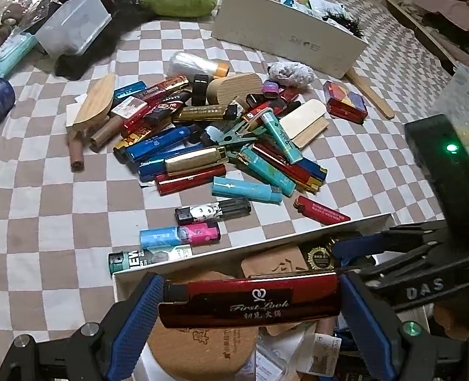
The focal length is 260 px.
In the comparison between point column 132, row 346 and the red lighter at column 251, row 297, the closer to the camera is point column 132, row 346.
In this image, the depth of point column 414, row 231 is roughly 18.2 centimetres.
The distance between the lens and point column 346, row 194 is 34.2 centimetres.
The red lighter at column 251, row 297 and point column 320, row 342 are 14.3 centimetres apart.
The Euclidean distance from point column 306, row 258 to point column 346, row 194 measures 14.1 centimetres.
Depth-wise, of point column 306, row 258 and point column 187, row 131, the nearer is point column 306, row 258.
